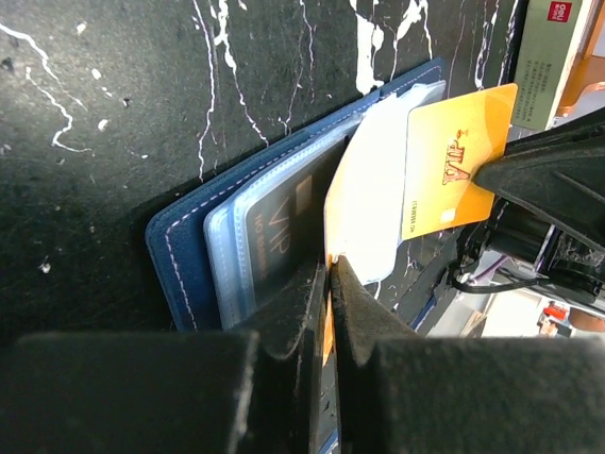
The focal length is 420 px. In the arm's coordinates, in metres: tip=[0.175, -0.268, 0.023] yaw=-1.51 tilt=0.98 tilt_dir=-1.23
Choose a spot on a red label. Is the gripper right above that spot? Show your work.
Red label: pixel (558, 12)
Spot straight below the gripper: (300, 251)
Offset right in the image ≈ 0.240 m
Offset up in the image ≈ 0.047 m
Image right, in the arm's axes = (cos(yaw), sin(yaw)) = (cos(-1.51), sin(-1.51)) = (0.061, -0.998)
Image up, in the arm's axes = (-sin(yaw), cos(yaw)) = (0.998, 0.061)
Move = offset right × image right + offset up × image up = 0.240 × (0.061, -0.998) + 0.047 × (0.998, 0.061) = (0.062, -0.237) m
Target = tip + move = (0.175, -0.268) + (0.062, -0.237) = (0.237, -0.505) m
Distance to move = √(0.062² + (-0.237)²) = 0.245 m
Lined up (within 0.02 m)? 0.245 ≥ 0.02, so no
